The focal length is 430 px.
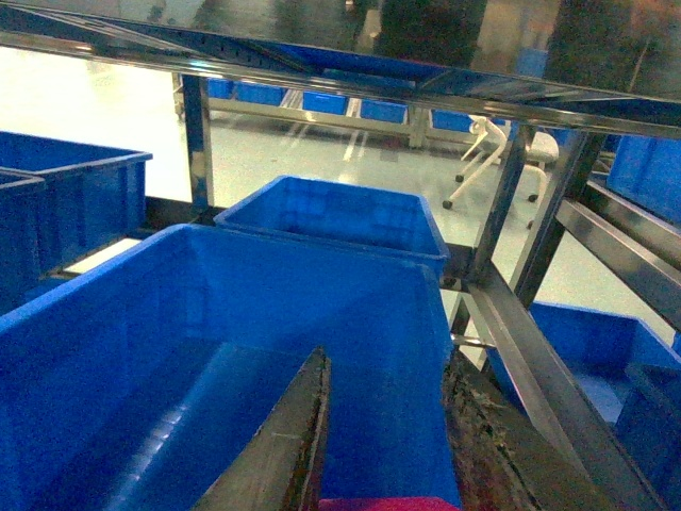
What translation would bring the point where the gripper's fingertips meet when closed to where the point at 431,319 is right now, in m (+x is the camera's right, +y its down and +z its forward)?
(0.070, 0.029, 0.301)

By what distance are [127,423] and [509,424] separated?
0.46 meters

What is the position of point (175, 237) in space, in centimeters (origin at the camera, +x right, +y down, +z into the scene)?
(-20.7, -3.3, 50.8)

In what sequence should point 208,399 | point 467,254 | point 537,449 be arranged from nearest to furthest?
point 537,449 < point 208,399 < point 467,254

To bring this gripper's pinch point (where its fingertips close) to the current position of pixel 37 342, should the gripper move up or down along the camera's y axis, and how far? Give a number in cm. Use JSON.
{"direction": "down", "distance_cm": 3.4}

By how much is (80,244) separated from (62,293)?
0.54 metres

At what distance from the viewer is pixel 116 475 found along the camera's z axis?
0.38m

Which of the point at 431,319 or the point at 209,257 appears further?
the point at 209,257

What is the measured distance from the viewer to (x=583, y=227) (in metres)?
0.74

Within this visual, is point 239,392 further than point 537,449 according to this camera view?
Yes

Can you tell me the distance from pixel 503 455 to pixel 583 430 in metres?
0.53

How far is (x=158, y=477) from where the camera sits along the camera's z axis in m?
0.39

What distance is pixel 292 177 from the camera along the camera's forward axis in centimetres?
95.1

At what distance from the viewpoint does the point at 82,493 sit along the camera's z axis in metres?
0.36

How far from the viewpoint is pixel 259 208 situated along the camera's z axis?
30.19 inches

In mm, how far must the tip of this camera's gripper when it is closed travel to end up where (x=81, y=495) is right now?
388

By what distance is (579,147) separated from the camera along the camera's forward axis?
0.80 metres

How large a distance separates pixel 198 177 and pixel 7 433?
72.5cm

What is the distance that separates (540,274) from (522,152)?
270mm

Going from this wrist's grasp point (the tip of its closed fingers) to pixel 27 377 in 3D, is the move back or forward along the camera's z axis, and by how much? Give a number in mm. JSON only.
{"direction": "forward", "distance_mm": 207}

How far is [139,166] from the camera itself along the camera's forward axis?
945mm

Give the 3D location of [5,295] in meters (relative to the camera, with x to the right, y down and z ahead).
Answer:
(-0.500, 0.044, 0.615)

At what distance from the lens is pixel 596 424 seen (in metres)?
0.49

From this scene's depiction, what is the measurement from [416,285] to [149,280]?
306mm

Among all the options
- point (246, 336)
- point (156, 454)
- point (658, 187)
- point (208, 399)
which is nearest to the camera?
point (156, 454)

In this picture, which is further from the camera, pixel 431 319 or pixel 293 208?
pixel 293 208

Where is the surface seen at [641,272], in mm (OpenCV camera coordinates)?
(396, 9, 569)
